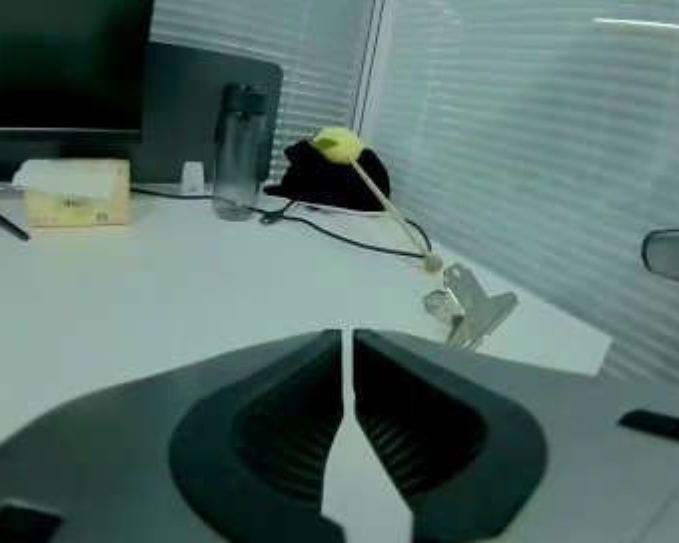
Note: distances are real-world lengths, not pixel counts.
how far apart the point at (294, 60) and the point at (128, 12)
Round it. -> 14 in
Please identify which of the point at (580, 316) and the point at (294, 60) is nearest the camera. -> The point at (580, 316)
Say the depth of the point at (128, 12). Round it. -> 9 in
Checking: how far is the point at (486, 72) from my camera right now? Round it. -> 16 in
